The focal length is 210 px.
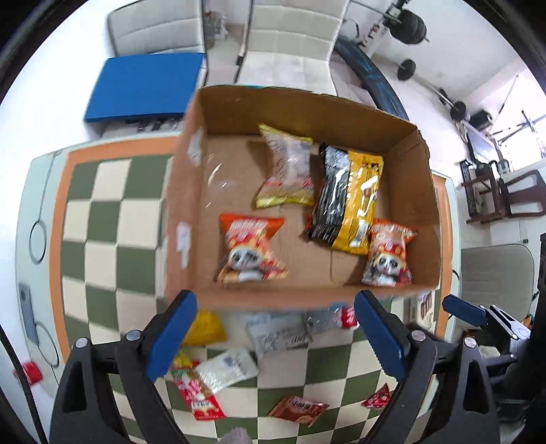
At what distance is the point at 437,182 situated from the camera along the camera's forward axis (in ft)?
1.224

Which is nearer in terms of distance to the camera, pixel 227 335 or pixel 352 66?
pixel 227 335

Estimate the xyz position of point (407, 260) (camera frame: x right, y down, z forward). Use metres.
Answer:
(0.211, 0.045, 0.282)

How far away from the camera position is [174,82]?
20.89 inches

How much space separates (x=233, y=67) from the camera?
3.733 feet

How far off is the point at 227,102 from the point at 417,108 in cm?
206.7

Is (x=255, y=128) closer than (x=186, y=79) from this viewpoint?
Yes

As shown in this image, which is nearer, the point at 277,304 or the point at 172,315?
the point at 172,315

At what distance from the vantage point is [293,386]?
27.8 cm

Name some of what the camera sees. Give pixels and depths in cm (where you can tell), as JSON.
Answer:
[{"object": "blue cushion", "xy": [143, 89], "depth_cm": 49.7}, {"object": "brown bar", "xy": [299, 408], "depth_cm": 26.0}, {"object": "yellow-and-black pack", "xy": [351, 198], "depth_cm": 27.9}, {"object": "open cardboard box", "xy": [410, 178], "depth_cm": 28.1}, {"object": "clear yellow-edged bag", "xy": [290, 171]}, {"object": "silver pack", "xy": [280, 333], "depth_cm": 27.0}]

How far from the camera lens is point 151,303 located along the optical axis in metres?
0.266

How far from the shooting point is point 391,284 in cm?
26.3

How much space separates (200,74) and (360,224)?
821 mm

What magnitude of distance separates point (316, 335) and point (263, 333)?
0.290ft

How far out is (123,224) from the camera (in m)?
0.273

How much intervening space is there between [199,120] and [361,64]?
1555 mm

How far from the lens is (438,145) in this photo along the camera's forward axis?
1347 mm

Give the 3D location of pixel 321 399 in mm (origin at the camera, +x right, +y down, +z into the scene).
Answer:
(85, 299, 280)
